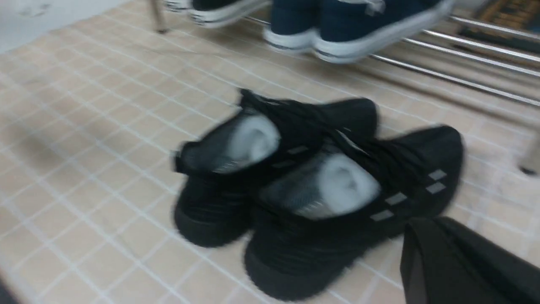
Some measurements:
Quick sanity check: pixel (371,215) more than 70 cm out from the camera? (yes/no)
no
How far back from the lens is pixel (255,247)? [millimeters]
Looks like 324 mm.
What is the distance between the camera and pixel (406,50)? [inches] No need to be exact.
25 in, roughly.
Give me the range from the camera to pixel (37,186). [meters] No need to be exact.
Roughly 0.46 m from the viewpoint.
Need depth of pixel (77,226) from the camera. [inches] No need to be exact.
That's 16 in.
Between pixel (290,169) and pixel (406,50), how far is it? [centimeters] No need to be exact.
Straight line: 38 cm.
